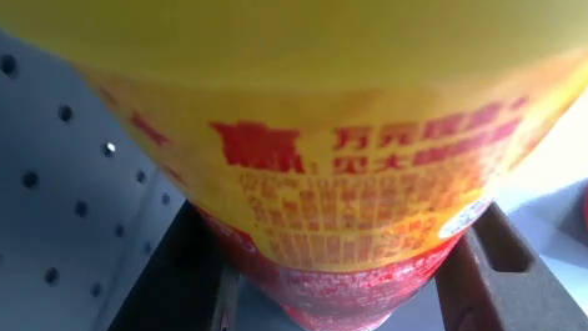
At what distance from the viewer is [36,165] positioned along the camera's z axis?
12.4cm

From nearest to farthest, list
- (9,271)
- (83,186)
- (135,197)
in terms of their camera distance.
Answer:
(9,271) < (83,186) < (135,197)

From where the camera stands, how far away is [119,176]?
16.1 cm

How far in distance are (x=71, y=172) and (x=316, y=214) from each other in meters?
0.115

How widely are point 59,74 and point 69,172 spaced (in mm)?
32

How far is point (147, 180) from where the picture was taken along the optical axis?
0.588 feet

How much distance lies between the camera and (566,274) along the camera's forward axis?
0.197 m

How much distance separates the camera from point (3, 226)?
0.115m

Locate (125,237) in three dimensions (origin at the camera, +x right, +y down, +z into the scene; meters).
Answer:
(-0.069, 0.030, 0.169)

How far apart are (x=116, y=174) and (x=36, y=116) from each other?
0.042 meters

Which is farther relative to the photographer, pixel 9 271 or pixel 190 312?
pixel 9 271

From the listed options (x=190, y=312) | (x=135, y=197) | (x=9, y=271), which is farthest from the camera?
(x=135, y=197)

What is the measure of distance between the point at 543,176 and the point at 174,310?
217mm

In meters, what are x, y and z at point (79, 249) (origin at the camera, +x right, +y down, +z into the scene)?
(-0.075, 0.030, 0.144)

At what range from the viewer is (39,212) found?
4.99 inches

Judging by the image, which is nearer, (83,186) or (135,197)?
(83,186)

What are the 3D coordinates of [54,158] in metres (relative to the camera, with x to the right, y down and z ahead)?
(-0.076, -0.002, 0.130)

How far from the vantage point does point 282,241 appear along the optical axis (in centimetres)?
6.2

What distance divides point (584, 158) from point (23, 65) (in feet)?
0.854

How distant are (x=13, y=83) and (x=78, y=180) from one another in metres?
0.039

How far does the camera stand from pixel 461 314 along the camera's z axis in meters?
0.083

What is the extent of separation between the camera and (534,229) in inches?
8.22
